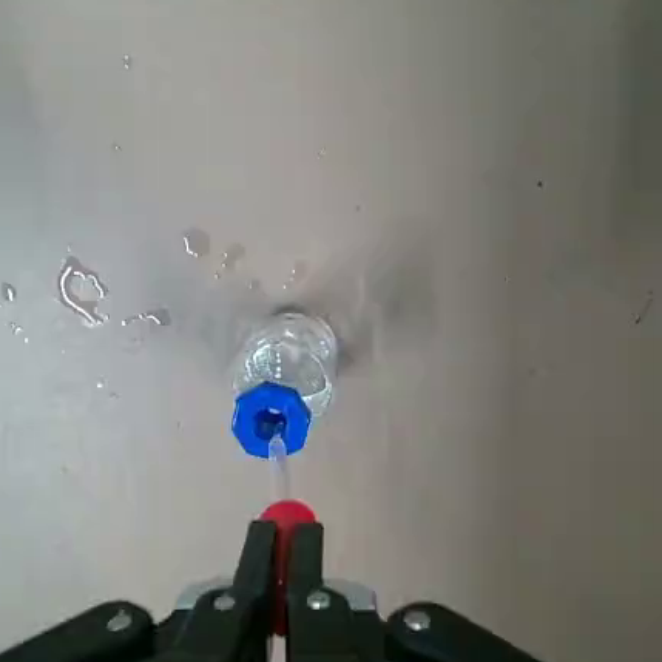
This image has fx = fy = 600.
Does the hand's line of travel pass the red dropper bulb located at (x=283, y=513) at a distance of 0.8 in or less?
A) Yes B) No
A) Yes
